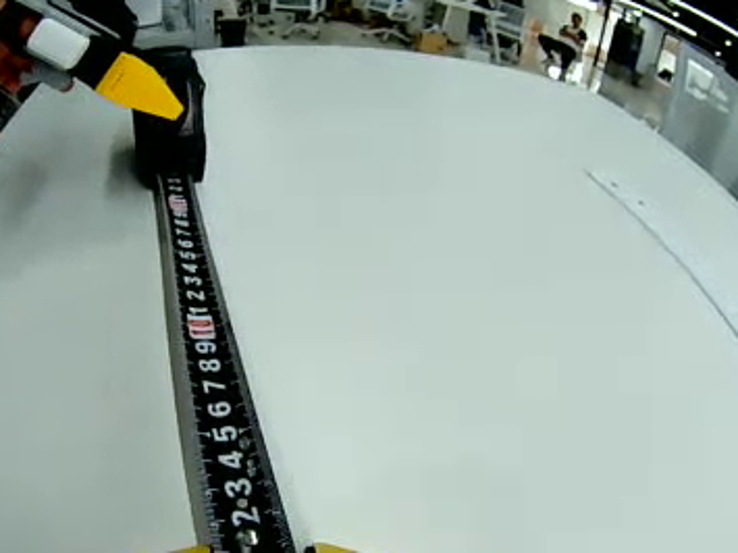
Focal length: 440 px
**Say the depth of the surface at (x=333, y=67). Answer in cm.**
53.9

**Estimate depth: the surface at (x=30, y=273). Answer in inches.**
7.2

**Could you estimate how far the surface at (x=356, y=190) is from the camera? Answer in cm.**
28.9

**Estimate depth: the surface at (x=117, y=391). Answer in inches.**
5.8

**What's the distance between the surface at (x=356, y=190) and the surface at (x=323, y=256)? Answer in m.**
0.077

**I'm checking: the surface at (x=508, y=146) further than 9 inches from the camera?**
yep

